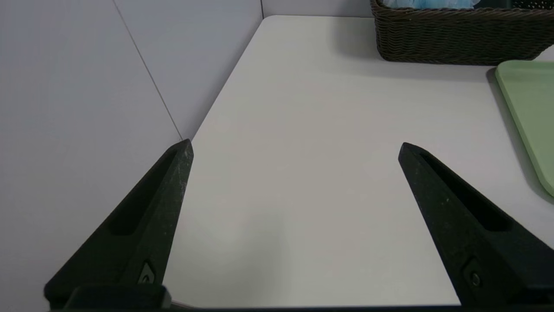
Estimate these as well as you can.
Checking: how far is pixel (168, 234) from my camera right now, in centimeters? Use a full sentence.
Answer:
The distance from the camera to pixel (168, 234) is 9.1 cm.
Which sits closer to the camera, pixel (247, 163) or pixel (448, 232), in this frame? Use a full sentence.
Answer:
Checking pixel (247, 163) against pixel (448, 232), the one with less depth is pixel (448, 232).
In this image, which is closer: pixel (401, 100) or pixel (265, 27)? Use a full sentence.
Answer:
Of the two, pixel (401, 100) and pixel (265, 27), the one nearest the camera is pixel (401, 100).
How much more depth does pixel (484, 71) have than pixel (378, 231), in centimeters? Use a full sentence.
Answer:
Seen from the camera, pixel (484, 71) lies further off than pixel (378, 231) by about 15.1 cm.
What's the 3D distance pixel (401, 100) to pixel (168, 234), in centimeters? Use a full sentence.
Answer:
The distance from pixel (401, 100) to pixel (168, 234) is 40.6 cm.
If I drew a straight line from pixel (448, 232) to pixel (378, 231), how long would it be, in centimeters? Use a full sentence.
Answer:
Pixel (448, 232) and pixel (378, 231) are 21.2 cm apart.
Estimate the true distance between pixel (247, 163) and pixel (265, 27). Answer in centimeters. Use a full sentence.
Answer:
The distance from pixel (247, 163) to pixel (265, 27) is 38.0 cm.
